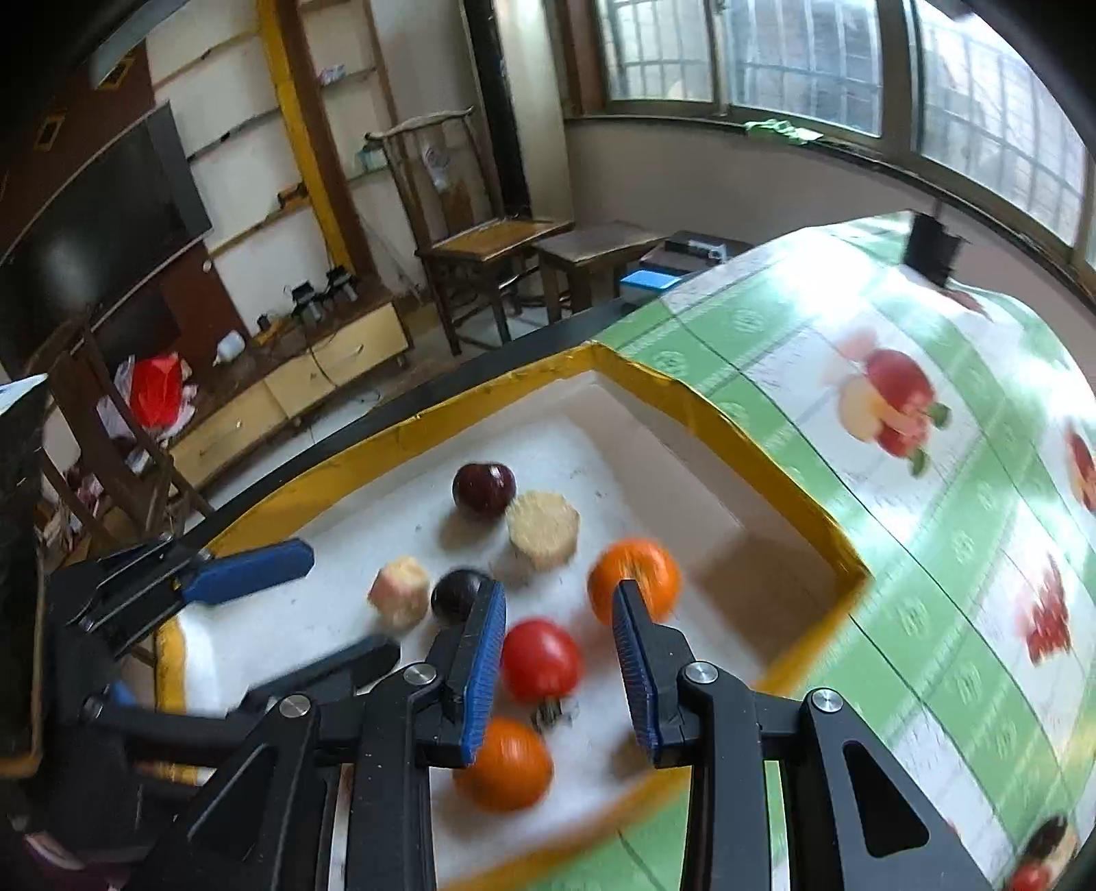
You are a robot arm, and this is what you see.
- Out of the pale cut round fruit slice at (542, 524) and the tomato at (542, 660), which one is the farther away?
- the pale cut round fruit slice
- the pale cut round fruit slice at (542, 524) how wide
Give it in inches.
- approx. 1.4 inches
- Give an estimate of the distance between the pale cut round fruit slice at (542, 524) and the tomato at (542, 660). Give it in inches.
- approx. 2.4 inches
